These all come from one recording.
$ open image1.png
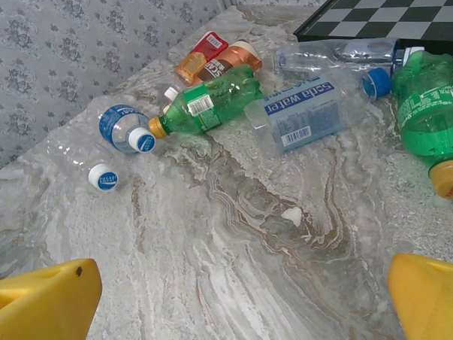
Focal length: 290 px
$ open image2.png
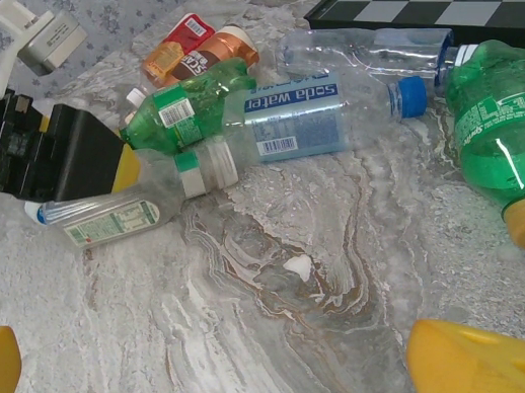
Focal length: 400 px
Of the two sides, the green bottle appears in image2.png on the left.
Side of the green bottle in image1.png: right.
